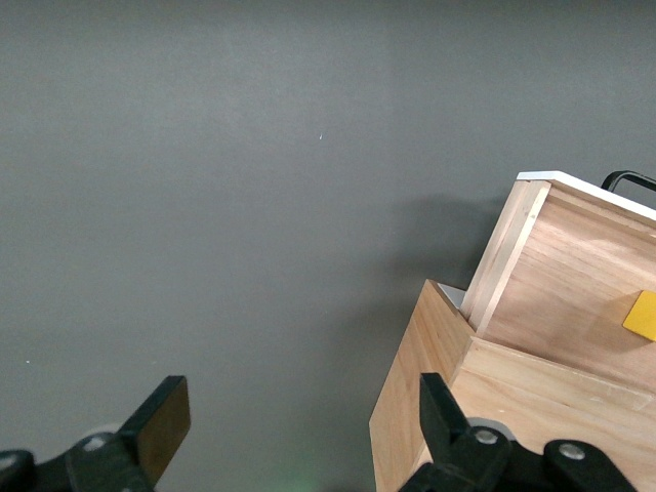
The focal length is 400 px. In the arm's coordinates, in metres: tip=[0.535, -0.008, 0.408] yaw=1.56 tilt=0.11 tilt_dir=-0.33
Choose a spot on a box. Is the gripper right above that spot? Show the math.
Box: pixel (408, 384)
Spot straight below the gripper: (334, 238)
Error right in the image ≈ 0.096 m
Error up in the image ≈ -0.178 m
Image right, in the arm's axes = (cos(yaw), sin(yaw)) = (cos(1.56), sin(1.56)) = (0.011, 1.000)
Image up, in the arm's axes = (-sin(yaw), cos(yaw)) = (-1.000, 0.011)
Move = error right * image right + error up * image up = 0.096 * (0.011, 1.000) + (-0.178) * (-1.000, 0.011) = (0.179, 0.094) m
Target = tip + move = (0.535, -0.008) + (0.179, 0.094) = (0.714, 0.086) m
Distance to move = sqrt(0.179^2 + 0.094^2) = 0.202 m
Lined up (within 0.02 m)? 0.202 >= 0.02, so no
